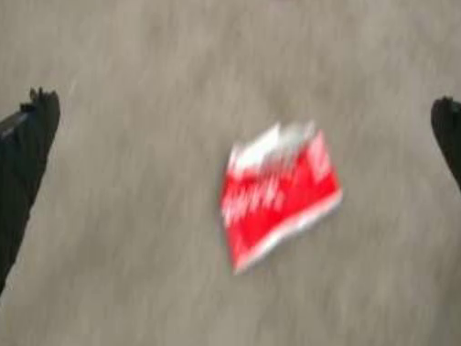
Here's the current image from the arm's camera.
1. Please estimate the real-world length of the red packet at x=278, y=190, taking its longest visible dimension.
approx. 15.7 centimeters
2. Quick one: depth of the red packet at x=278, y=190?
approx. 52.3 centimeters
